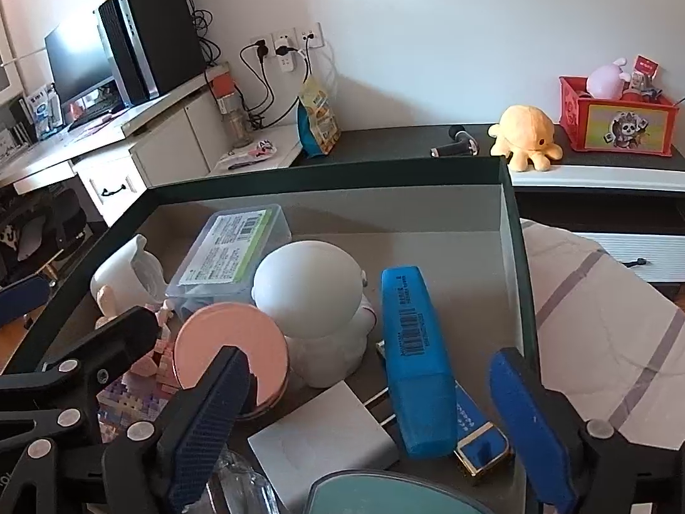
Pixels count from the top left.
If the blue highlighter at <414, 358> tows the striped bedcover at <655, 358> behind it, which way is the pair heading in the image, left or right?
left
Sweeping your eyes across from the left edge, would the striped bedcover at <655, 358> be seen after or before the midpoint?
after
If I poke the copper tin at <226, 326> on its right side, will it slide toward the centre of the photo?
no
